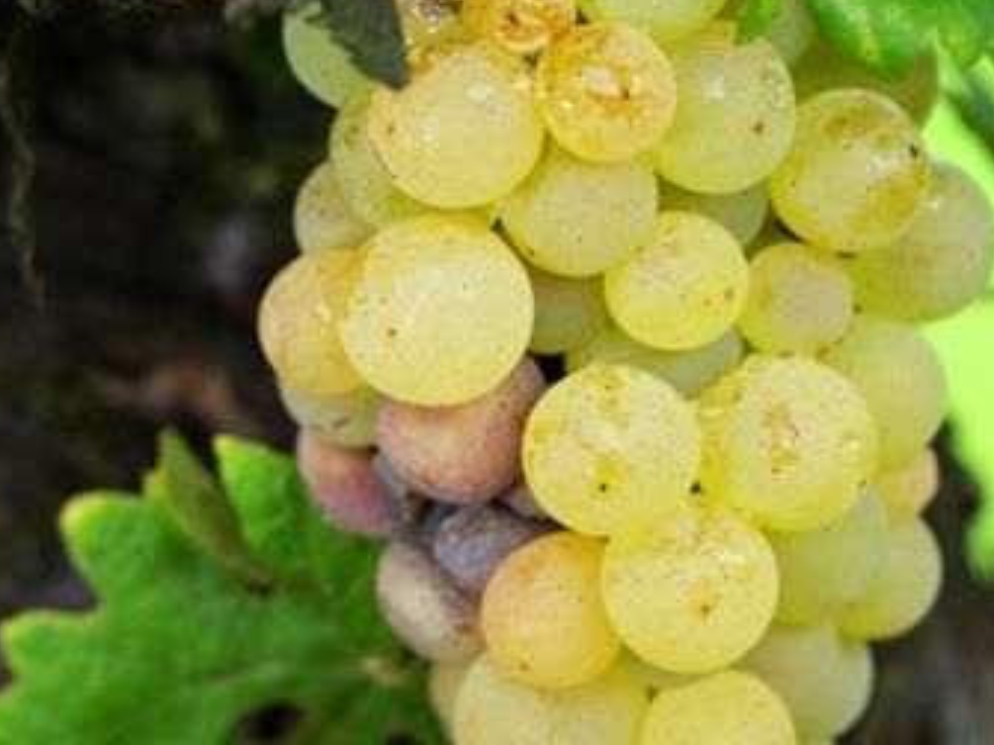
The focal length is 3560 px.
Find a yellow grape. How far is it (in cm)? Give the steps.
Position in the image: (437, 313)
Endpoints: (375, 387), (497, 238)
Size in the image = √((497 - 375)² + (387 - 238)²) = 193 px
True size ≈ 1.4 cm
Distance from the camera = focal length · true size / size in the image = 3560 · 1.4 / 193 = 25.8 cm
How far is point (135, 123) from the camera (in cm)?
37.9
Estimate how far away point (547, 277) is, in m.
0.269
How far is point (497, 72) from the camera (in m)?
0.258
